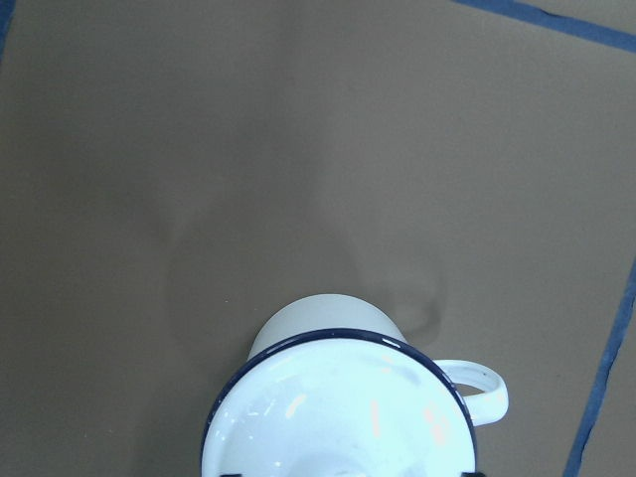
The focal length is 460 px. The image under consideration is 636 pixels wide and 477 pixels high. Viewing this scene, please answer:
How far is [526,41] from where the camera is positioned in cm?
26.6

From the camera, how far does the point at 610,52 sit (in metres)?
0.268

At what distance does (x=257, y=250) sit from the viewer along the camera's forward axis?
0.906 feet

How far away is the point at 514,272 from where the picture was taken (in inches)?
11.01

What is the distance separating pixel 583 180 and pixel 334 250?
155 mm

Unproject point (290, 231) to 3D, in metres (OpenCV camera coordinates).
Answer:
(-0.016, -0.006, 0.275)

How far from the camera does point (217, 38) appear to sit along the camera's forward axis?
0.264 meters

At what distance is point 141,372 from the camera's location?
11.10 inches

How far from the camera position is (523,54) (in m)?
0.267

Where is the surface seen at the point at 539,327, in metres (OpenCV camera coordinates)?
(0.136, 0.053, 0.283)

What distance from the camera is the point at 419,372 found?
0.179 meters

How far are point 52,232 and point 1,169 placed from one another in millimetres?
46

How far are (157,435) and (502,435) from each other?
215 mm

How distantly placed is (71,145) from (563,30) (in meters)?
0.294

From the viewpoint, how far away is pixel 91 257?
10.83 inches

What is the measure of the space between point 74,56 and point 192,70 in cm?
6.8

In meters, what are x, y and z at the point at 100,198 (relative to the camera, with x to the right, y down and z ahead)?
(-0.128, -0.025, 0.272)

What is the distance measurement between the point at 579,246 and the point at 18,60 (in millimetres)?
348
